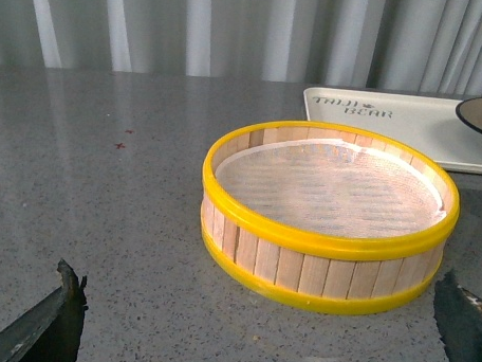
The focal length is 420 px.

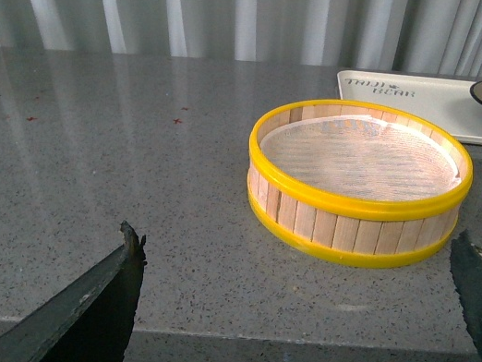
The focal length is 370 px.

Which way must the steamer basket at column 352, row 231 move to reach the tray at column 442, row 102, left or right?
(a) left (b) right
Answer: b
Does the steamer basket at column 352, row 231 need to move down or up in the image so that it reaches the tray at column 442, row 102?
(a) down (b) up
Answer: b
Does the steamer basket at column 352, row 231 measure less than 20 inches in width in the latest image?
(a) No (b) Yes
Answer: b
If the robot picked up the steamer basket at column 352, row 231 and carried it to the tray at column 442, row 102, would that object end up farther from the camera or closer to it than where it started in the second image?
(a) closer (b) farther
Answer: b
